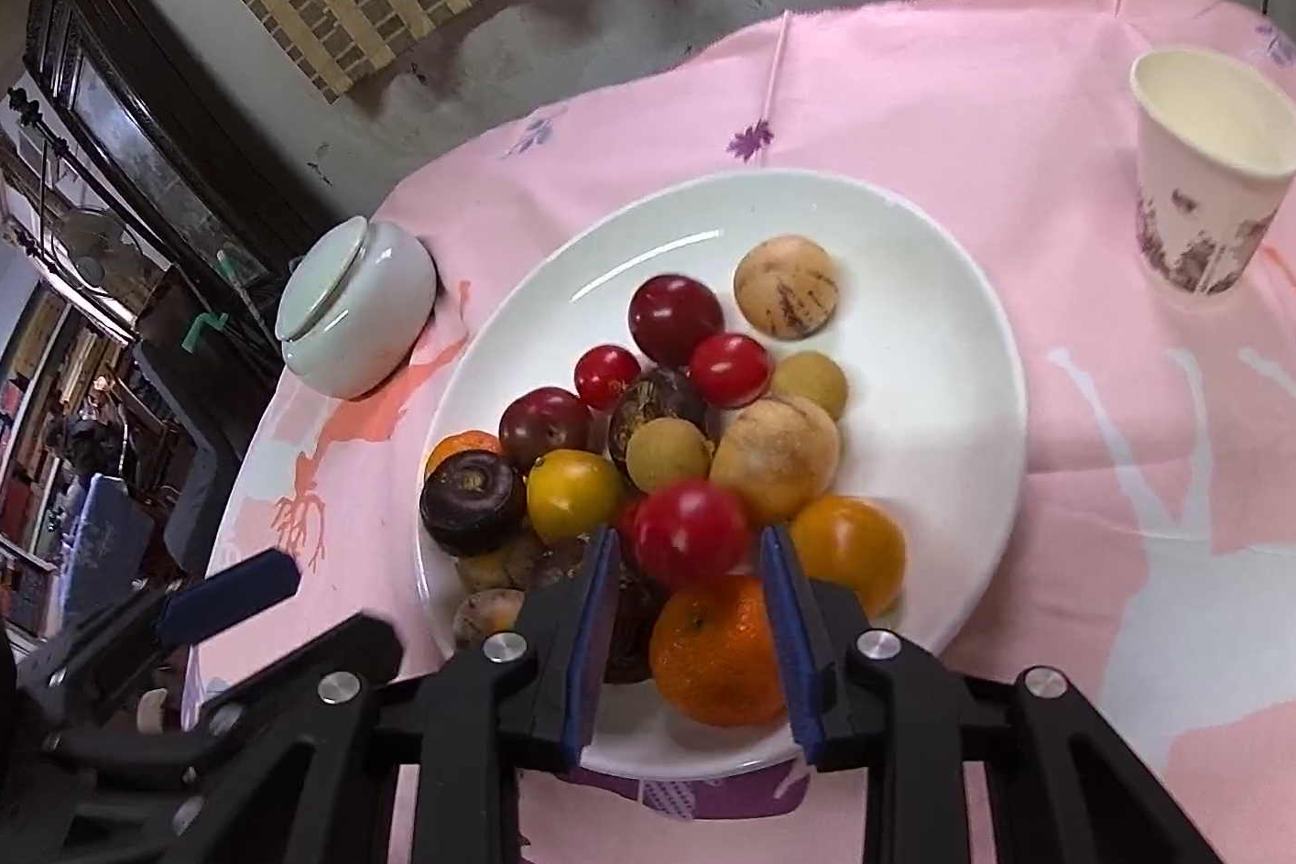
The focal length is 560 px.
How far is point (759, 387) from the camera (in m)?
0.210
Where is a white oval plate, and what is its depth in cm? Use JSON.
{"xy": [920, 339], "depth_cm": 20.0}
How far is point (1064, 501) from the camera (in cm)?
15.6
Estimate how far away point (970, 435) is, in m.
0.168
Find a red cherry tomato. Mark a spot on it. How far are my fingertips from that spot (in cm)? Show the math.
Where the fingertips would meet: pixel (697, 553), depth: about 12.9 cm
Red cherry tomato: pixel (727, 367), depth: about 20.7 cm
Forward = object depth - fingertip depth = 20.7 - 12.9 = 7.8 cm
Right of the fingertips: about 1.2 cm
Down from the fingertips: about -4.8 cm
Distance = sqrt(forward^2 + right^2 + down^2) = sqrt(7.8^2 + 1.2^2 + (-4.8)^2) = 9.2 cm
